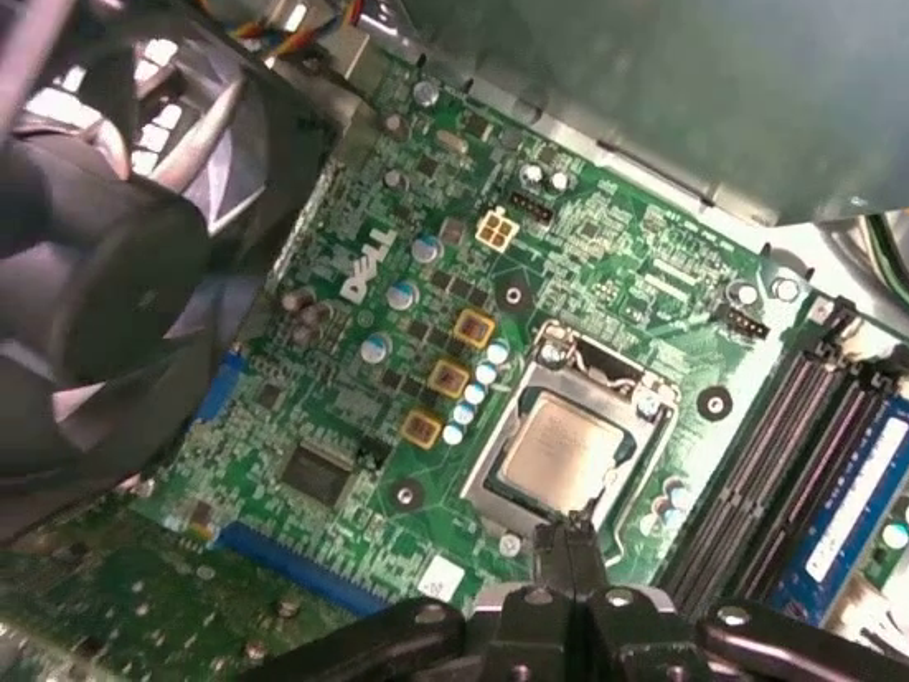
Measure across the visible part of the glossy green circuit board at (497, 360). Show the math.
Physical span ≈ 16.0 cm
Edge pixels: (368, 590), (605, 170)
Span in the image = √((605 − 368)² + (590 − 170)²) = 482 px
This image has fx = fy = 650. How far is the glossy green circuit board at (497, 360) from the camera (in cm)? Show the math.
Distance from the camera = focal length × physical span ÷ span in the image = 650 × 16.0 ÷ 482 = 21.6 cm
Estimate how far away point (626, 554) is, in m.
0.216
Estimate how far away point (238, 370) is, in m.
0.213
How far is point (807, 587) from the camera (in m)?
0.195
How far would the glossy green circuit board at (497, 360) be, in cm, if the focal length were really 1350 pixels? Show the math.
Distance from the camera = focal length × physical span ÷ span in the image = 1350 × 16.0 ÷ 482 = 44.8 cm
